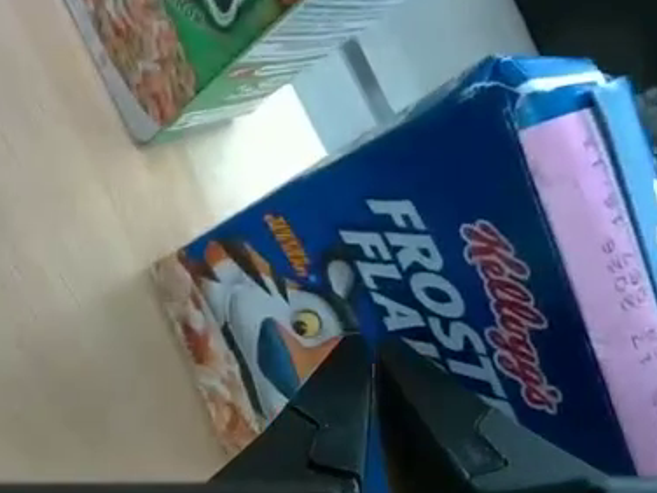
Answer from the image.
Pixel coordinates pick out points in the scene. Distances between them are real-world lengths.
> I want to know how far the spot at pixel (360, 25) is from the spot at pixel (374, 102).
143.9 cm
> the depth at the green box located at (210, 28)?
12.7 cm
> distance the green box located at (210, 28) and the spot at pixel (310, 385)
8.5 cm
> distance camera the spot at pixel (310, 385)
8.2 cm
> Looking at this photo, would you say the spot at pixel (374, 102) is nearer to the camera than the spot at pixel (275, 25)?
no
